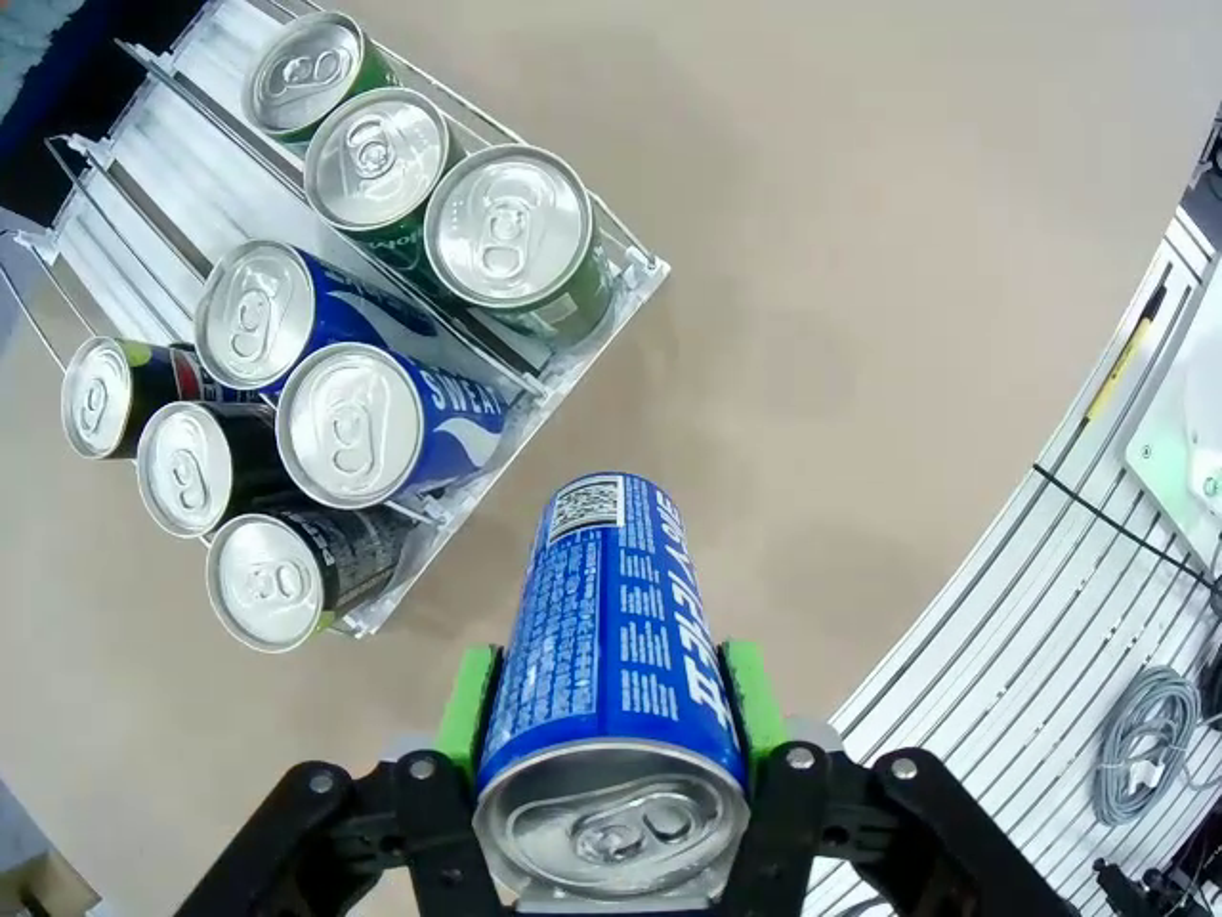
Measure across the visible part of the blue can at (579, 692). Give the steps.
Actual span ≈ 4.3 cm
Endpoints: (495, 692), (726, 692)
Apparent span = 726 - 495 = 231 px
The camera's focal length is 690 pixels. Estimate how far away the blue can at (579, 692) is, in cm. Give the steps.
Depth = focal length · actual span / apparent span = 690 · 4.3 / 231 = 12.8 cm
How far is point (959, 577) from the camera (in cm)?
46.5
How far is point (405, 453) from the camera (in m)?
0.20
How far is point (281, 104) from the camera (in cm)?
20.2
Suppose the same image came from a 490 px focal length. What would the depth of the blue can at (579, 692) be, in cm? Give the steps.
Depth = focal length · actual span / apparent span = 490 · 4.3 / 231 = 9.1 cm
